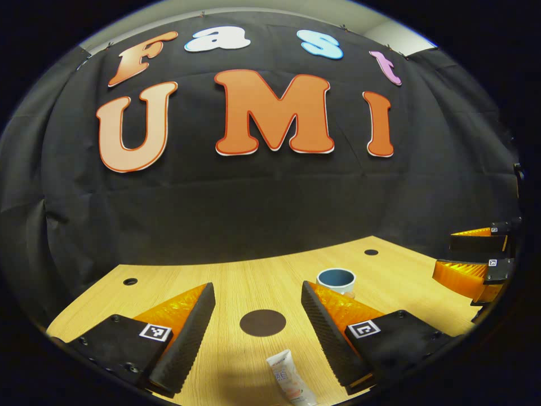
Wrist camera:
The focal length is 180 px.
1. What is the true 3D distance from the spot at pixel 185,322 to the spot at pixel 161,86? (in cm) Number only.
62.9
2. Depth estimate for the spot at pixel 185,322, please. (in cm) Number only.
7.3
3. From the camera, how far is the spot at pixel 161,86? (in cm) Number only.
36.1
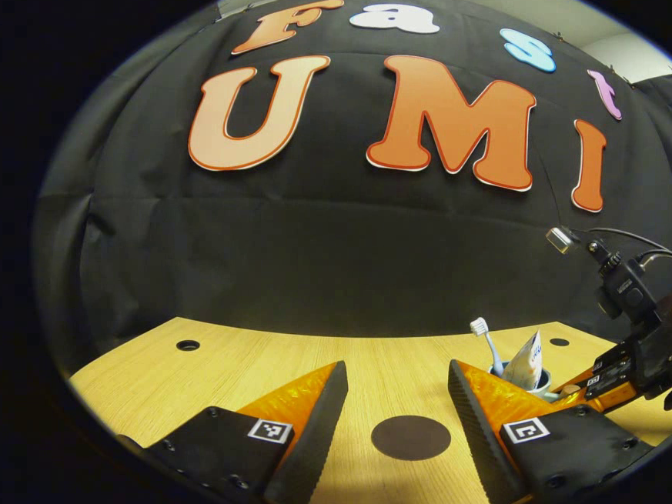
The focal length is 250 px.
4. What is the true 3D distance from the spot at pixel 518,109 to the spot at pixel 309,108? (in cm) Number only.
46.4
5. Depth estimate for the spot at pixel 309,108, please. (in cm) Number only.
40.2
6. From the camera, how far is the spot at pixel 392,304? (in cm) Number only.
52.3
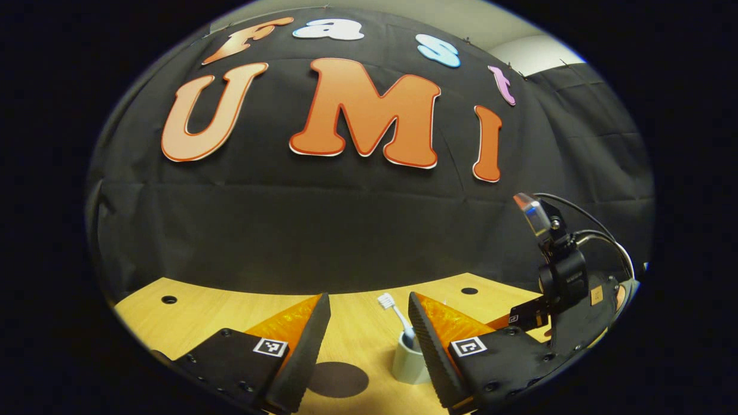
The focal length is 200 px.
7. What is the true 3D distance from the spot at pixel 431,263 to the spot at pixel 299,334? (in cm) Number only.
58.3
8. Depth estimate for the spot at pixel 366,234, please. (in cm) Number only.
49.1
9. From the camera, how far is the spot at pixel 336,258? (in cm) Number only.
47.8
